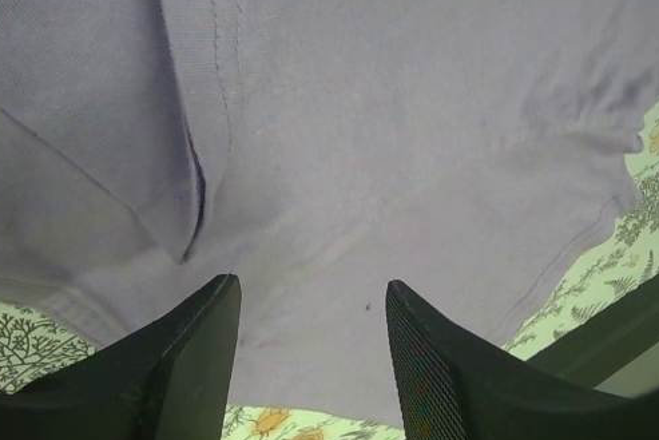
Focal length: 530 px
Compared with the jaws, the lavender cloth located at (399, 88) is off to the right.
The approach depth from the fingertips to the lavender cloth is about 0.07 meters.
